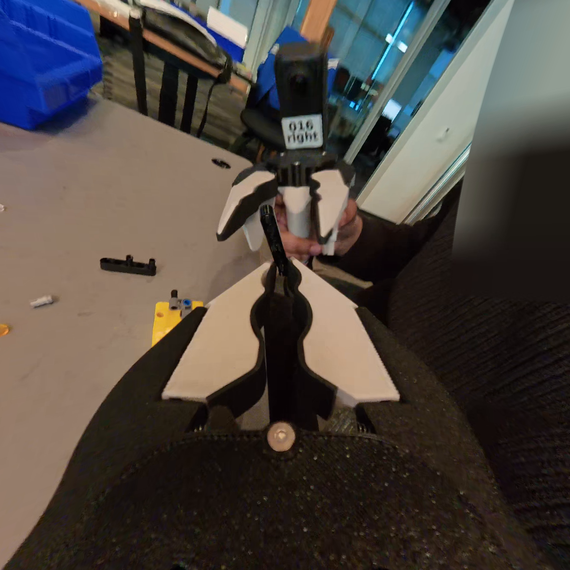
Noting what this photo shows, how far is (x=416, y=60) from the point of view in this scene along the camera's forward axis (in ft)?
11.432

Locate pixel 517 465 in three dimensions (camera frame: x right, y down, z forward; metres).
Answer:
(0.130, 0.101, 0.134)

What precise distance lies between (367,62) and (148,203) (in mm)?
6017

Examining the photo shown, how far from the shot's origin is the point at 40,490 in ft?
0.353

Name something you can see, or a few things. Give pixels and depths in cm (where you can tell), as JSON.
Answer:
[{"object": "grey tabletop", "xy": [92, 200], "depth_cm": 23.8}, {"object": "slim black beam", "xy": [271, 237], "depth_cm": 13.1}, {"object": "blue bin", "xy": [40, 68]}]

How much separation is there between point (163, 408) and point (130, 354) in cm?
12.3

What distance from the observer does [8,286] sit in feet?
0.512

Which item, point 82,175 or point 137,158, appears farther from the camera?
point 137,158

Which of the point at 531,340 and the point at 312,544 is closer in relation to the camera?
the point at 312,544

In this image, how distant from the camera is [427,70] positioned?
3563 mm

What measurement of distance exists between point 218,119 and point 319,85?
371.4cm

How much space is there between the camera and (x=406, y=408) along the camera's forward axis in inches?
2.42

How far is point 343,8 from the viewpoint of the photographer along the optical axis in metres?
4.115

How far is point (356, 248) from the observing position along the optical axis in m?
0.323

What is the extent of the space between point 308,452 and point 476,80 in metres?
3.229

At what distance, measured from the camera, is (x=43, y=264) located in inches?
6.90

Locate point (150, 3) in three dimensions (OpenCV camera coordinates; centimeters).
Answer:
(-58.6, -122.3, 103.8)

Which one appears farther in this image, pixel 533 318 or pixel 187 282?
pixel 187 282
